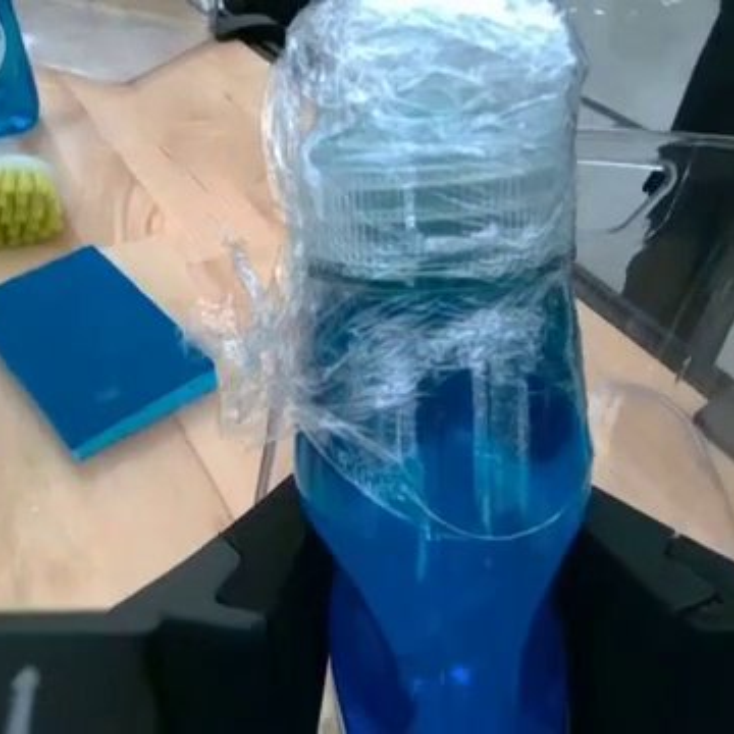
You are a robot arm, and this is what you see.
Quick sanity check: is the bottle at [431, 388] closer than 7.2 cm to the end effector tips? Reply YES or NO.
YES.
